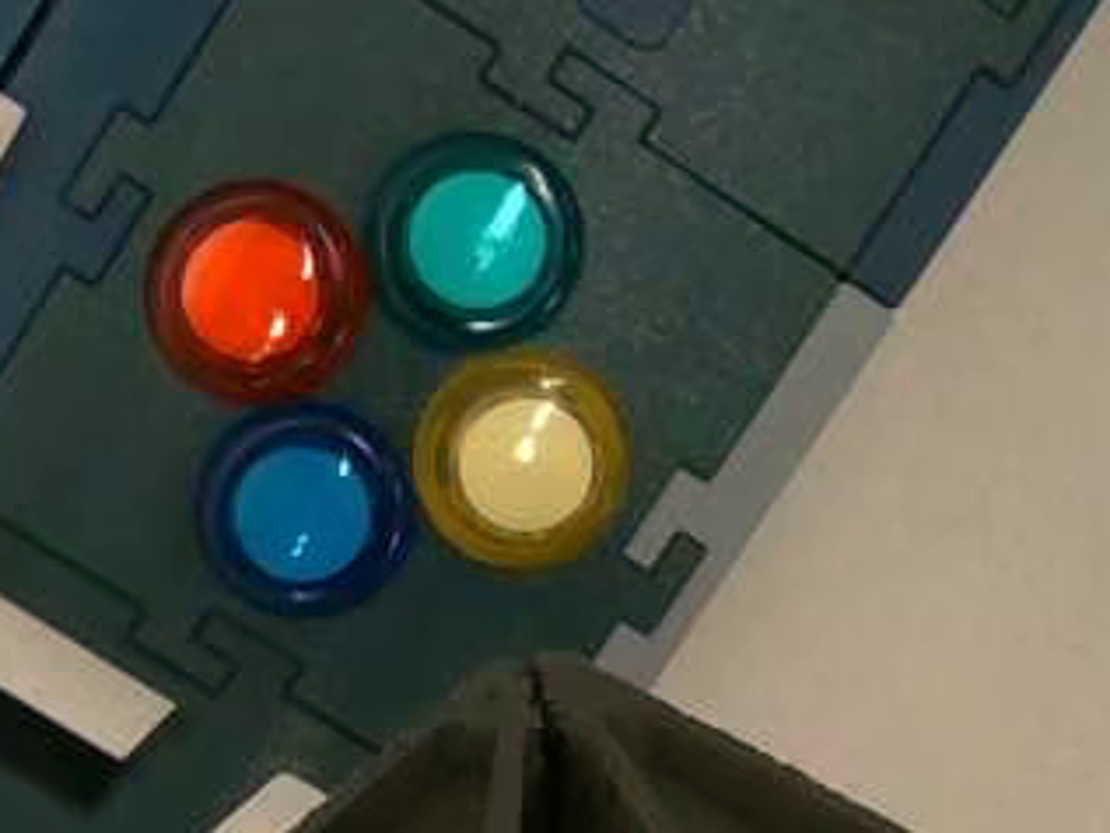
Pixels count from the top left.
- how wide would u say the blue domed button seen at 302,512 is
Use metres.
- 0.031 m
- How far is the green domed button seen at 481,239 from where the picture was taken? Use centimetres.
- 21.9 cm
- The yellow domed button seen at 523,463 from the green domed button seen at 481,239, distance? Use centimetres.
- 3.3 cm
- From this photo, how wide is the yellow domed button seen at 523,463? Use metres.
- 0.032 m
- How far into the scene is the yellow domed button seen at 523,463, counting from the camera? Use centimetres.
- 22.4 cm
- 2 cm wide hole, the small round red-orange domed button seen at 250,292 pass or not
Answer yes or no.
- no
